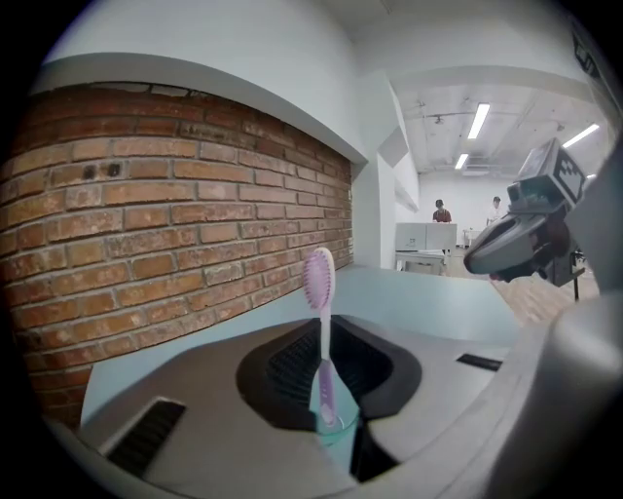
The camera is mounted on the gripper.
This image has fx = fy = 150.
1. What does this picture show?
A toothbrush stands upright near a gripper over a light blue surface, with a brick wall to the left and a bright room behind.
2. What's the camera depth reading for the pink toothbrush at x=319, y=293, in inches? Answer in JSON.
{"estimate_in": 3.4}
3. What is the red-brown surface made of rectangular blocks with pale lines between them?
It is a brick wall.
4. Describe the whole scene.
A wide-angle wrist camera looks past a grey and black gripper at a purple and white toothbrush standing upright above a light blue tabletop. A red-brown brick wall runs along the left side, and part of another grey robotic device is on the right. In the background is a white room with ceiling lights and two people.
